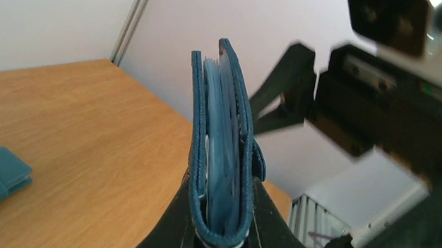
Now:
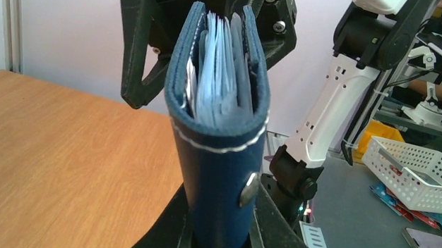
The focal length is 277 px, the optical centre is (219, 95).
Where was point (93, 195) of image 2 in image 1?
[147, 201]
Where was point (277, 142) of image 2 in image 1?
[327, 221]
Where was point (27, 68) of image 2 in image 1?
[124, 64]
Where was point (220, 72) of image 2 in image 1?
moved
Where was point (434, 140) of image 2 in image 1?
out of view
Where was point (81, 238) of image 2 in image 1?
[127, 238]
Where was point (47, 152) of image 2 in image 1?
[121, 145]
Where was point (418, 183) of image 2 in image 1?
out of view
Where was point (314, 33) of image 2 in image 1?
hidden
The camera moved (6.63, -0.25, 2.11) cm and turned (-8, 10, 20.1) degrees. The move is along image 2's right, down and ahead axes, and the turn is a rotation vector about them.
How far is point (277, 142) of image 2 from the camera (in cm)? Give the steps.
Match in image 1: (327, 221)
Lens distortion: small
With the camera's turn undone = (327, 221) rotated by (8, -10, -20.1) degrees = (298, 140)
Parallax in x = 298 − 277 = 21 px
Pixels from centre = 298 − 219 = 79 px
Depth = (focal length × move right − pixels from centre × move ahead) / parallax = (277 × 6.63 − 79 × 2.11) / 21 = (1836.51 − 166.69) / 21 = 1669.82 / 21 = 79.5 cm
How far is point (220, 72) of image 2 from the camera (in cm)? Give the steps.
Match in image 1: it moved, so can't triangulate
Depth ≈ 6.1 cm
